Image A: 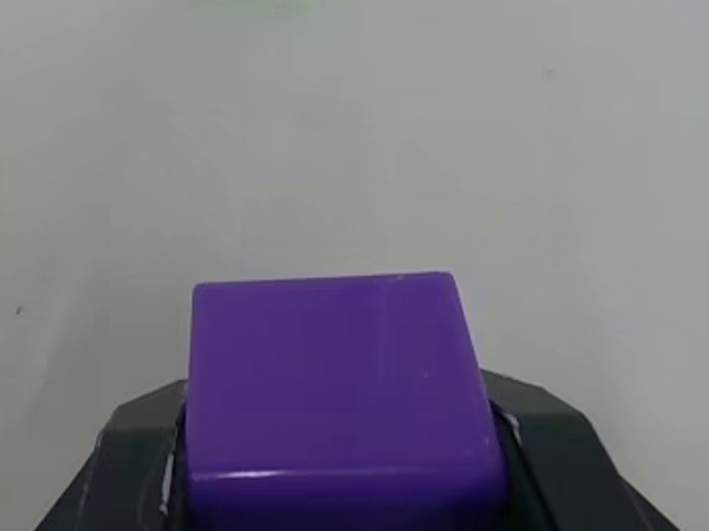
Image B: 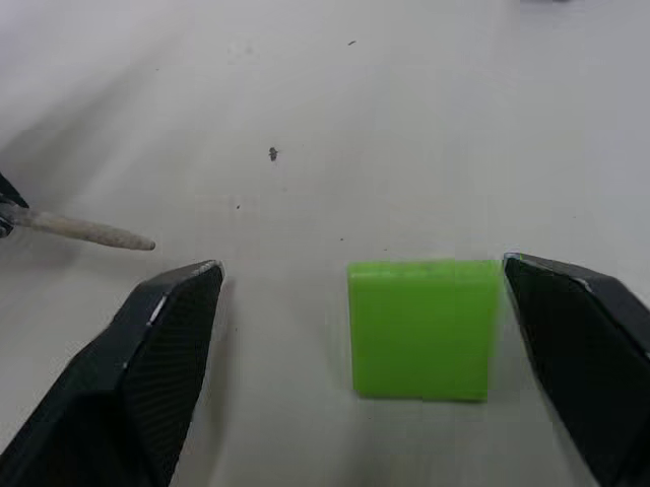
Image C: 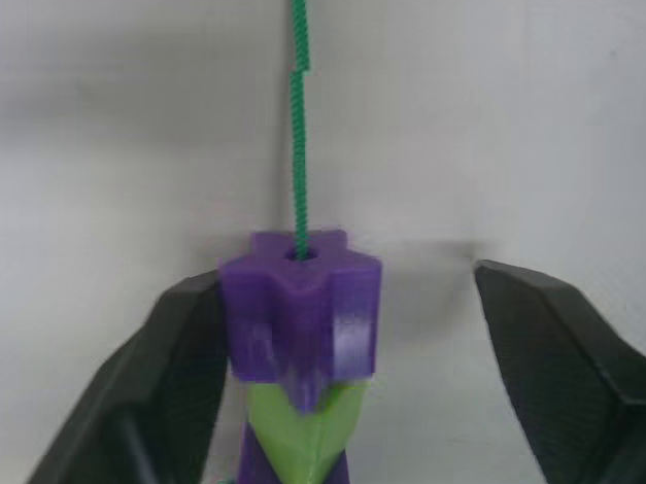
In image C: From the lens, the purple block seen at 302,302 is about 0.08 m away.
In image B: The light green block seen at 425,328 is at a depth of 0.08 m.
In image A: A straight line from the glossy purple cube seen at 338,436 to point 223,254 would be 0.06 m long.
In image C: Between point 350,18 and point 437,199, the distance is 0.04 m.
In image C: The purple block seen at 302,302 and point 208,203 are 0.04 m apart.
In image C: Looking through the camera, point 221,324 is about 0.08 m away.
